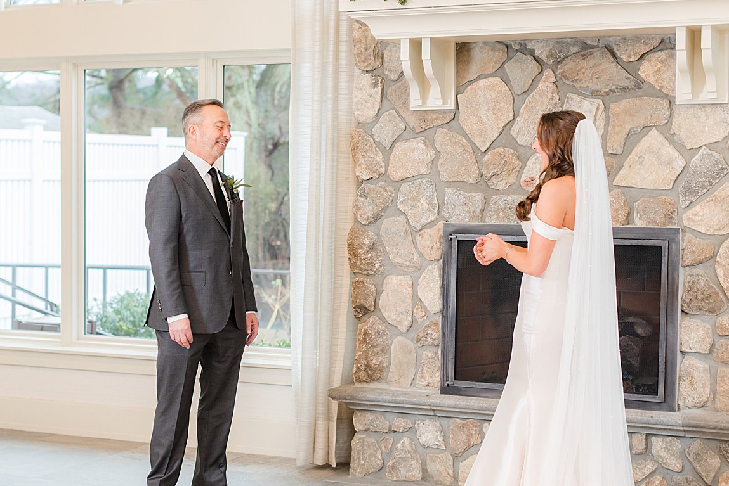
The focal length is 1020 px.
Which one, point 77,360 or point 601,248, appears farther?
point 77,360

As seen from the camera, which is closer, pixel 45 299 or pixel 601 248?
pixel 601 248

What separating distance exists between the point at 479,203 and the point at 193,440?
190cm

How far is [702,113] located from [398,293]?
1450 millimetres

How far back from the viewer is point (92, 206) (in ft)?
17.6

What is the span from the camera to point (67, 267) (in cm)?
535

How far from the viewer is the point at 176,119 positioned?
5.19 m

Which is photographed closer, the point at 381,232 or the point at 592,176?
the point at 592,176

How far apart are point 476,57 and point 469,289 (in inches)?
39.0

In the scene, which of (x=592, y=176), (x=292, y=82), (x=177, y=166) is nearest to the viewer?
(x=592, y=176)

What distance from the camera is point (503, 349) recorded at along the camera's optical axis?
14.3 feet

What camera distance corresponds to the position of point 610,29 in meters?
3.87

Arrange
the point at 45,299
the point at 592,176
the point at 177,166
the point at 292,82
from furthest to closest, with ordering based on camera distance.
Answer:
the point at 45,299, the point at 292,82, the point at 177,166, the point at 592,176

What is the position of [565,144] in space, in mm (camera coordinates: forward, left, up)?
(3464, -676, 333)

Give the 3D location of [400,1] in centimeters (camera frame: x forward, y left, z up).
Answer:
(404, -14, 95)

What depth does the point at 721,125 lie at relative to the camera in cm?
402

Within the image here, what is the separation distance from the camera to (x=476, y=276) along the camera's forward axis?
4.40 metres

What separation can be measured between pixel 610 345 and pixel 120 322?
289 cm

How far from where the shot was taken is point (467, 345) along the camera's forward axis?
4.39 m

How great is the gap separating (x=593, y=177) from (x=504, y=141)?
1.00 meters

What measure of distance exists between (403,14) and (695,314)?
1658 millimetres

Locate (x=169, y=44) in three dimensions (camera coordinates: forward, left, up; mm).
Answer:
(5050, 972, 988)

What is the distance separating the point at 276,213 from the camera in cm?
505
